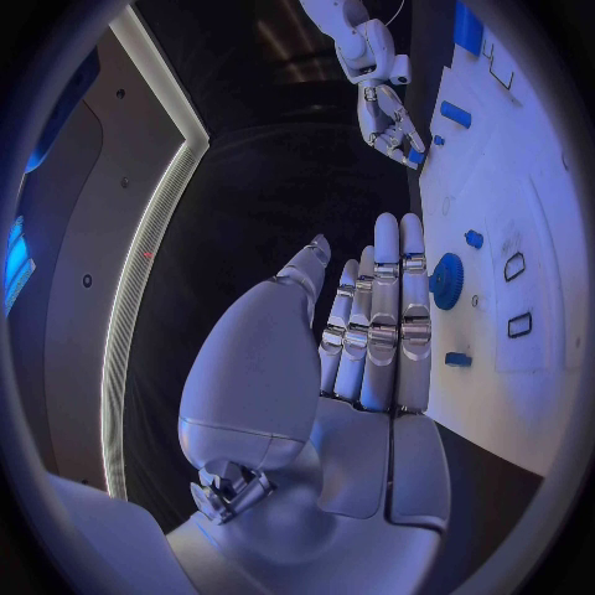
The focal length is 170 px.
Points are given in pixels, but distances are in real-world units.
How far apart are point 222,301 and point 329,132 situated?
1005 mm

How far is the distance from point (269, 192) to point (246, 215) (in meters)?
0.16

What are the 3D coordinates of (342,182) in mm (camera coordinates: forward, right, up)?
(767, 222, 481)

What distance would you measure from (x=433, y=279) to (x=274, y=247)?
675 millimetres

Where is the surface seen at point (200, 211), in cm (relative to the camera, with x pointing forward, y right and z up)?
(88.0, -61.3, 43.8)

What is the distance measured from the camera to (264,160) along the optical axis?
86.1 centimetres

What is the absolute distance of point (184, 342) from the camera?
29.93 inches

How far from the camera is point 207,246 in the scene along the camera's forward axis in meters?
0.83

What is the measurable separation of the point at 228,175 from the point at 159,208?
0.56m

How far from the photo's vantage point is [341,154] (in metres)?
0.79

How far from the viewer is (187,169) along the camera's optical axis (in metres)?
0.94

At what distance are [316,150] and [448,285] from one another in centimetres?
94.3

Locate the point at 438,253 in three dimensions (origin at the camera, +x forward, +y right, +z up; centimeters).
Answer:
(21.3, 22.6, 6.0)

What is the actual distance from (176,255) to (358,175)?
3.670ft

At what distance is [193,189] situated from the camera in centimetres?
92.4

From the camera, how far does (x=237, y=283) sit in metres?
0.77

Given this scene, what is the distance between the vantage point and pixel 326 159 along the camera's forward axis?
0.80 meters

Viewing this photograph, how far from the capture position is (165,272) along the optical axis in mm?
863
